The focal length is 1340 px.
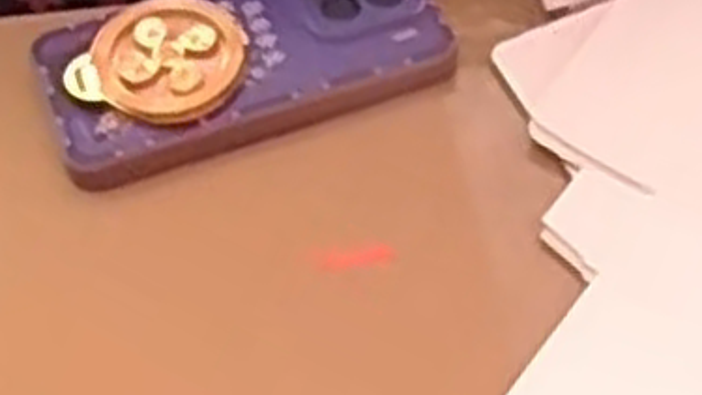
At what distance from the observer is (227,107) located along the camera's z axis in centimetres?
49.3

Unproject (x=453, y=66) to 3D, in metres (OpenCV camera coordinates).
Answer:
(0.039, -0.049, 0.513)

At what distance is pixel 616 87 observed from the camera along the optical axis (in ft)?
1.63

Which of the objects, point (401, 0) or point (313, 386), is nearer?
point (313, 386)

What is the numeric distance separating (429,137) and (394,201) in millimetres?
30

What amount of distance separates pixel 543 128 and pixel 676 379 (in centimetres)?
10.6

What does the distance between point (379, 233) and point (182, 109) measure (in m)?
0.09

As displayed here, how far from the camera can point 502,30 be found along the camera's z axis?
53.0cm

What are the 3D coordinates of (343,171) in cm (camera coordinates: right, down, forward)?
(-0.3, -0.9, 49.0)

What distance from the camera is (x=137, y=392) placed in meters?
0.45

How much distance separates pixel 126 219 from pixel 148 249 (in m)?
0.01

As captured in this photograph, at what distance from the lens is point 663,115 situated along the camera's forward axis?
49.0cm

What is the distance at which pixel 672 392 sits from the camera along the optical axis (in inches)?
17.13

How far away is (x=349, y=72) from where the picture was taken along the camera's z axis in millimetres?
503

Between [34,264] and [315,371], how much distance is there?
107mm

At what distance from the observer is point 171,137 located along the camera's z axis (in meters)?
0.49

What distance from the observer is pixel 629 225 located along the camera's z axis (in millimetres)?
464

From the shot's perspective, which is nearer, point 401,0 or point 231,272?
point 231,272

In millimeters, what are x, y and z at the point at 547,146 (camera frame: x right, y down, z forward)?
(71, -18, 489)

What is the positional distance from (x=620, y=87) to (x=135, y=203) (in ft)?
0.59

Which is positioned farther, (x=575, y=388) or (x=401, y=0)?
(x=401, y=0)
